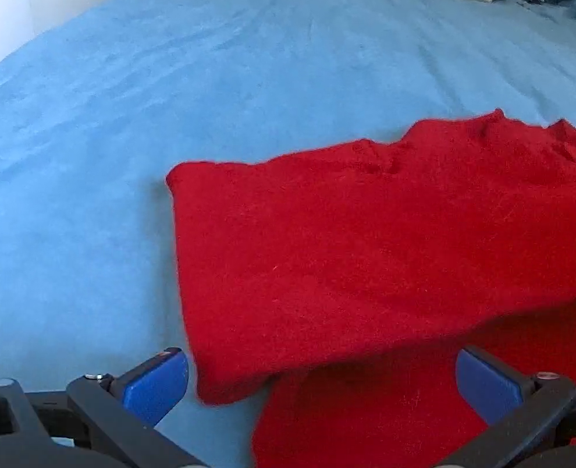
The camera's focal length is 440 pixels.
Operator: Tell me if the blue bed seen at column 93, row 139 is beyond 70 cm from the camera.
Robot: Nope
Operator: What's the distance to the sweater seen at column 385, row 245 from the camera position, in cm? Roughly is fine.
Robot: Approx. 20 cm
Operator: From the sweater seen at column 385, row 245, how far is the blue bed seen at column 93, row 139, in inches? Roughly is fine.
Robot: Approx. 9 in
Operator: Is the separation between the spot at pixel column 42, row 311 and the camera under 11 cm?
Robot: Nope
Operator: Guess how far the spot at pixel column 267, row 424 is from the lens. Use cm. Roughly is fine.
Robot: Approx. 14 cm
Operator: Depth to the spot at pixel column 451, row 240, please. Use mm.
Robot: Approx. 205 mm
